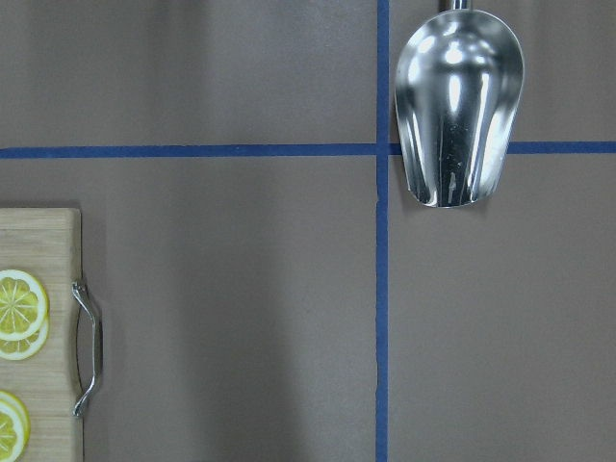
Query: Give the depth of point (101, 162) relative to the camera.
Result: Roughly 38.6 cm.
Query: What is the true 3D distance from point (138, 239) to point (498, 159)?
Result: The distance is about 30.6 cm.
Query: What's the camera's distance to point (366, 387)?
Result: I'd estimate 38.0 cm.
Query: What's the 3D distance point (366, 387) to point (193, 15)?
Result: About 35.1 cm apart.
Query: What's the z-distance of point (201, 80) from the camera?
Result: Roughly 38.2 cm from the viewpoint.
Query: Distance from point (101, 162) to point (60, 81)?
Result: Approximately 8.0 cm.
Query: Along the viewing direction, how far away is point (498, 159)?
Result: About 35.0 cm from the camera.
